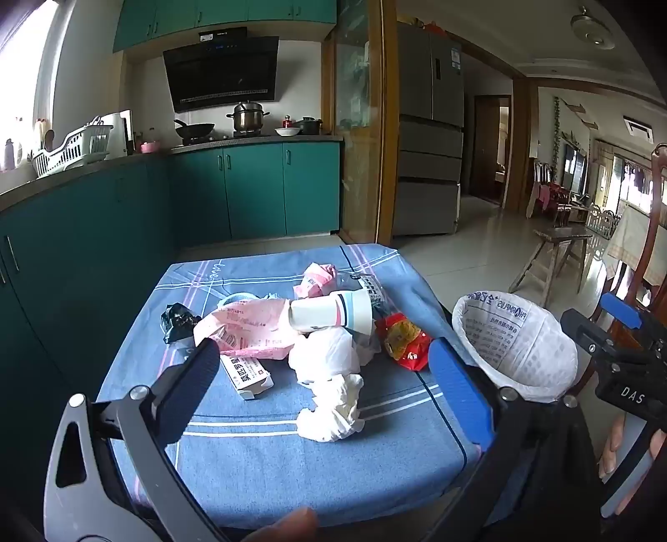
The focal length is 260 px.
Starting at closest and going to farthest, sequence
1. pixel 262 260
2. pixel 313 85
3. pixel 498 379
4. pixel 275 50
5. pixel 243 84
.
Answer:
pixel 498 379
pixel 262 260
pixel 275 50
pixel 243 84
pixel 313 85

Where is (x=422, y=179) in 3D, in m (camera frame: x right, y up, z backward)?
(0.809, 0.727, -1.890)

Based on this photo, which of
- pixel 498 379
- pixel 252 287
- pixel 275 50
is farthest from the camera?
pixel 275 50

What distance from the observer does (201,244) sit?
184.1cm

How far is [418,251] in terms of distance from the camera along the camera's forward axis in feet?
6.152

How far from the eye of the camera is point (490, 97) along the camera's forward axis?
3.154 meters

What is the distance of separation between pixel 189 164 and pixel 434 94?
1935mm

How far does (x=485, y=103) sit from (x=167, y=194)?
5269 millimetres

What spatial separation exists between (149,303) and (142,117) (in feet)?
7.357

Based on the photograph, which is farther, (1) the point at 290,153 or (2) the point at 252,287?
(1) the point at 290,153

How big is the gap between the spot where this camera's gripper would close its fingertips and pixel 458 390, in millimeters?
74

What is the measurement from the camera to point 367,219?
1579 mm

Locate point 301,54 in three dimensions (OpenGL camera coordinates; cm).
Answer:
(-20.2, 197.1, -175.1)

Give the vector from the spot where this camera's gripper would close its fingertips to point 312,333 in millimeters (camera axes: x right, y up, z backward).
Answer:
(-11, -34, -135)

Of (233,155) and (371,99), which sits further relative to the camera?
(233,155)

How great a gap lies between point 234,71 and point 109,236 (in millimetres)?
1634

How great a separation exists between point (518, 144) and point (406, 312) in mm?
4446

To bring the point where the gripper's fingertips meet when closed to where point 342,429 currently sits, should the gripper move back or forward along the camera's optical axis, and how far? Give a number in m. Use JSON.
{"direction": "forward", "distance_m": 0.069}

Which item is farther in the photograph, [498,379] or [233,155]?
[233,155]

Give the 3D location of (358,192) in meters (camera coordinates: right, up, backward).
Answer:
(0.237, 0.506, -1.649)

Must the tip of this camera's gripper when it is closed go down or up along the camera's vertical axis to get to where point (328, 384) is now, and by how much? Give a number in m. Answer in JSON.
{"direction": "down", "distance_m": 0.080}

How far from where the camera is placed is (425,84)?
4.900ft

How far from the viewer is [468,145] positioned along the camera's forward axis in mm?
3884

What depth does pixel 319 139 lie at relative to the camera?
1.723 metres

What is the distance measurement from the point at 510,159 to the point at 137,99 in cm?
511.7

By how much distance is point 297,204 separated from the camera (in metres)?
1.908

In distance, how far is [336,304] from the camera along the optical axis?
263mm
